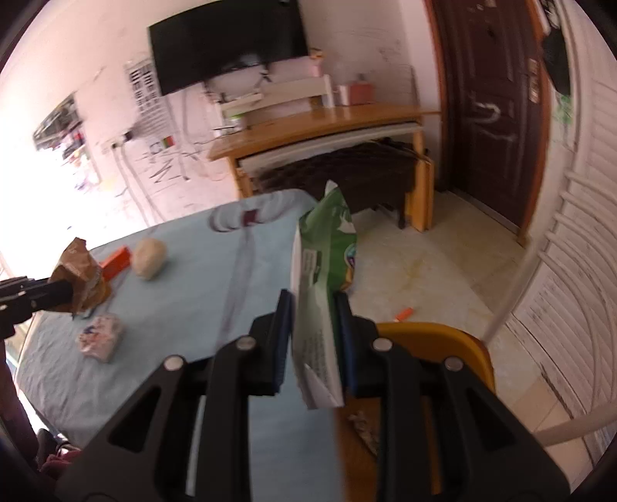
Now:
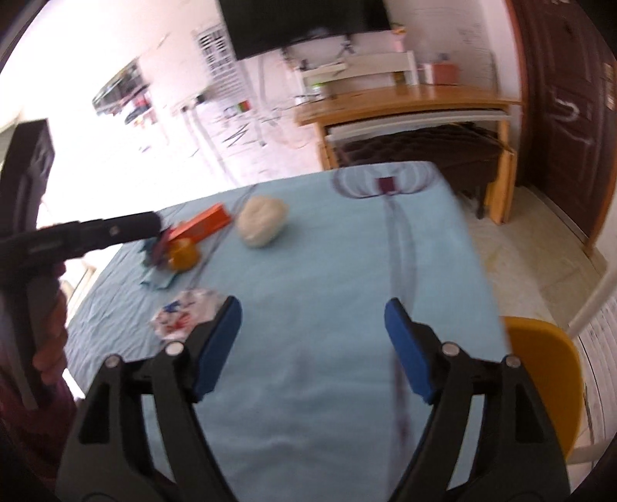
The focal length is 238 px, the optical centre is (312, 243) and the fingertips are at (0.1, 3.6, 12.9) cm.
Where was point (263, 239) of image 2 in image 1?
[148, 273]
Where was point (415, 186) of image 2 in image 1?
[273, 215]
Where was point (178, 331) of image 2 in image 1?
[90, 346]
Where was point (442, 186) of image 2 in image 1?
[297, 212]
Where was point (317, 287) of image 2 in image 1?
[177, 308]
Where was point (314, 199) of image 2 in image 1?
[191, 237]
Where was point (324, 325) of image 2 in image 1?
[176, 336]
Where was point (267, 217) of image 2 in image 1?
[149, 256]
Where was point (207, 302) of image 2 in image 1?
[109, 324]
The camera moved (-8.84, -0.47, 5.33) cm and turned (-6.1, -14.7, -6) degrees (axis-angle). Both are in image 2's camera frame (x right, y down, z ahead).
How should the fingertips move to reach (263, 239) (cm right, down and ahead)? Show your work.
In image 1: (148, 273)
Lens distortion: too large to triangulate
Depth ~ 23.4 cm
Right of the camera = (x - centre x) * depth / focal length = (263 - 312) * 23.4 / 238 = -4.8 cm
Down from the camera = (y - centre y) * depth / focal length = (239 - 243) * 23.4 / 238 = -0.4 cm
From the fingertips = (right, down, depth) - fingertips = (-4.8, -0.4, 23.4) - (0.1, 3.6, 12.9) = (-4.9, -4.0, 10.5) cm
Between the fingers? no
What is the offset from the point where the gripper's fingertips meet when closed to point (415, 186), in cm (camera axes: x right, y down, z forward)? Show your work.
In image 1: (273, 215)
Lens distortion: too large to triangulate
Depth ~ 25.8 cm
Right of the camera ~ 12.3 cm
Down from the camera ~ -6.8 cm
From the fingertips = (right, down, depth) - fingertips = (12.3, -6.8, 25.8) - (0.1, 3.6, 12.9) = (12.2, -10.4, 12.9) cm
Between the fingers? no
